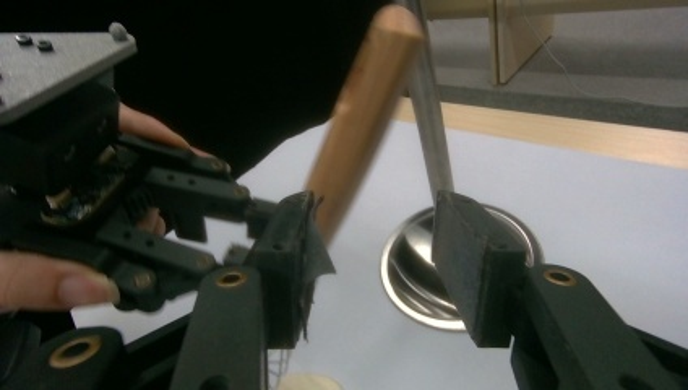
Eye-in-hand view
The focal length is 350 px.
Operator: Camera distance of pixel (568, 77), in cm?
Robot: 165.1
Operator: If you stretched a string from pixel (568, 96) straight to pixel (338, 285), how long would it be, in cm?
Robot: 163.6
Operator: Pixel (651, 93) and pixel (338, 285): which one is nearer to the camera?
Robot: pixel (338, 285)
